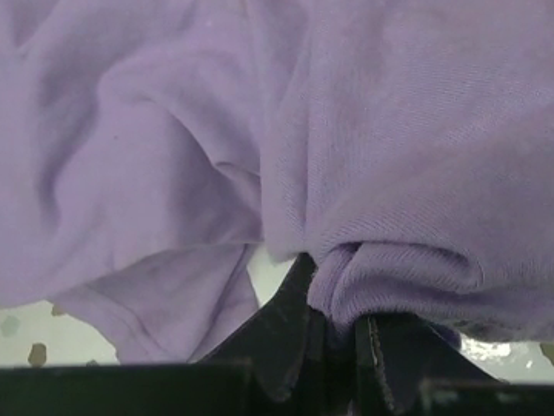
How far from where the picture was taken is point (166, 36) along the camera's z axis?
9.66 inches

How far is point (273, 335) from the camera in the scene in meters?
0.092

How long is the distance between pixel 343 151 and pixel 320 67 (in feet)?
0.079

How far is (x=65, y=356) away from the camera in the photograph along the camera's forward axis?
13.46 inches

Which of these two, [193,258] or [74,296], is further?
[74,296]

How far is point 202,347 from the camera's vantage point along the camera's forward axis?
0.296m

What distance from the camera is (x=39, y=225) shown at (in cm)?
26.8

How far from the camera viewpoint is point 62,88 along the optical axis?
0.261 metres

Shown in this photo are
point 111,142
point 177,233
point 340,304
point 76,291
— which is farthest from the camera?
point 76,291

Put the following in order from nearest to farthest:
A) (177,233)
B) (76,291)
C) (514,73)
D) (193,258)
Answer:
(514,73), (177,233), (193,258), (76,291)

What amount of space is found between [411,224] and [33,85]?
206 mm

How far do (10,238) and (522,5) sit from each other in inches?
9.05

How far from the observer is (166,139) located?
23.8 cm

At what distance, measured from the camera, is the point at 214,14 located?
0.769ft

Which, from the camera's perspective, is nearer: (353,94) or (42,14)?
(353,94)

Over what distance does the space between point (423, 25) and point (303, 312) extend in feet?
0.275

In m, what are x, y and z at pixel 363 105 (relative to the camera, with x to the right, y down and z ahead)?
(0.020, -0.023, 0.137)

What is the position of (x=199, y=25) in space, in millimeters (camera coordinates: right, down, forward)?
(-30, -71, 238)

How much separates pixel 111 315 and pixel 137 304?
0.062 feet

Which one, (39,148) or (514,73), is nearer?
(514,73)

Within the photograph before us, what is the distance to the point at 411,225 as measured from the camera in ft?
0.341

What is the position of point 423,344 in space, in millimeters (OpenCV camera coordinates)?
(21, 20, 86)

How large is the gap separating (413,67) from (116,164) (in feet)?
0.482
